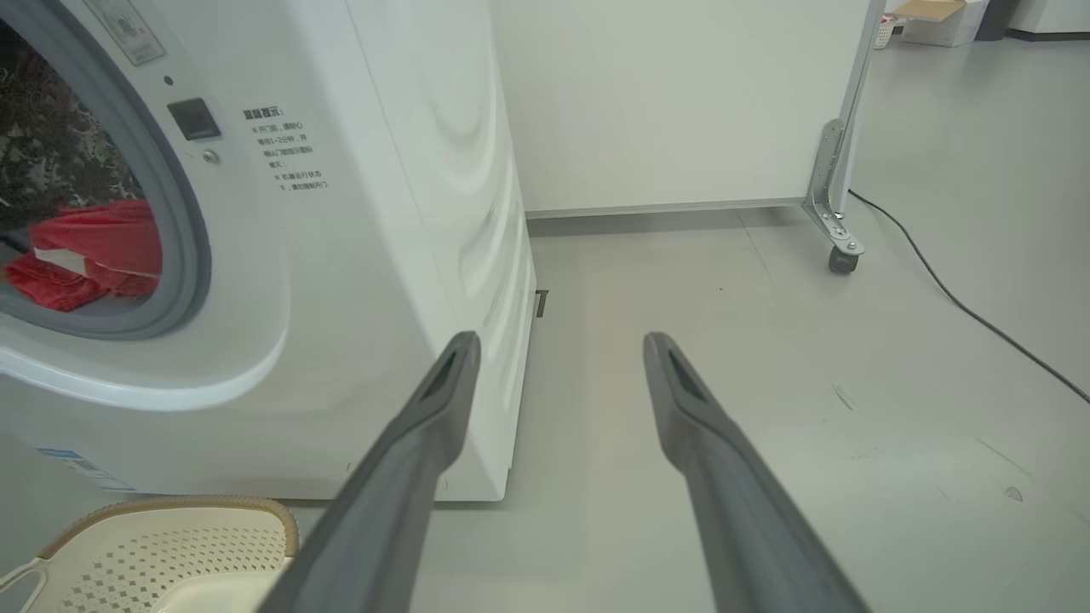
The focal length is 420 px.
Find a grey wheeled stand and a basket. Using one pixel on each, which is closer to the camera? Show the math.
Grey wheeled stand: pixel (819, 203), depth ≈ 88.5 cm
Basket: pixel (183, 552), depth ≈ 47.3 cm
Depths: 47.3 < 88.5
Closer: basket
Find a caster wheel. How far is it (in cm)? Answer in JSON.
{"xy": [841, 262], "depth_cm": 78.0}
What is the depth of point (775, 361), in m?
0.666
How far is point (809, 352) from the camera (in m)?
0.670
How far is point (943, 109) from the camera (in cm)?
135.7
